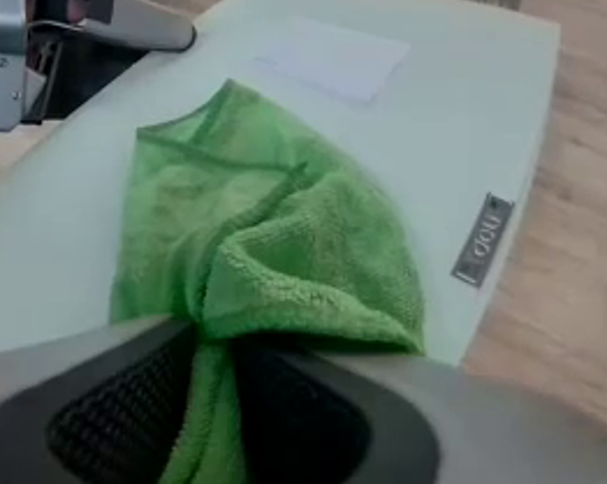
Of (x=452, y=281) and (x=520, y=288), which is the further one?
(x=520, y=288)

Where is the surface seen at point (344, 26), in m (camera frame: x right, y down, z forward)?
(0.031, -0.132, 0.195)

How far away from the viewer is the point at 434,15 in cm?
19.1

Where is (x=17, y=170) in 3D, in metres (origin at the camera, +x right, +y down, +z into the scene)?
(-0.172, -0.035, 0.165)

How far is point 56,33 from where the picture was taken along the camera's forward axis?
0.489ft

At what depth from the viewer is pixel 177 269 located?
115 mm

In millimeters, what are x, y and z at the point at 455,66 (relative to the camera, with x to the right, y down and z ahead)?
(84, -87, 168)

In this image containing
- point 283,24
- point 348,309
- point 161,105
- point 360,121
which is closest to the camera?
point 348,309

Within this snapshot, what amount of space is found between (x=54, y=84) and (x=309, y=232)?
215 millimetres

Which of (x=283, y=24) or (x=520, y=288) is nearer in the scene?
(x=520, y=288)

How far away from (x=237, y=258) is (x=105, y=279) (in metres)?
0.07

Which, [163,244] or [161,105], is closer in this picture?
[163,244]

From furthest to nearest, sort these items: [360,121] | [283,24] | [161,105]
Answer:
[283,24] > [161,105] > [360,121]

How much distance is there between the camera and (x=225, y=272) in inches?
4.19

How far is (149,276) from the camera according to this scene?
119 mm

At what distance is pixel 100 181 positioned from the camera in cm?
15.6

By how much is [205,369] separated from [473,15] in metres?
0.24

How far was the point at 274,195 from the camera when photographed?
0.405 ft

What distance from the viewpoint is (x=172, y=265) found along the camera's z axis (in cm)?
11.7

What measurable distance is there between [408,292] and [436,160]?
58 mm

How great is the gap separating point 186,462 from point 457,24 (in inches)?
9.87

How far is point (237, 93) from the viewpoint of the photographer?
0.15 m

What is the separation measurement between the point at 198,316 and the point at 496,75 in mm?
179
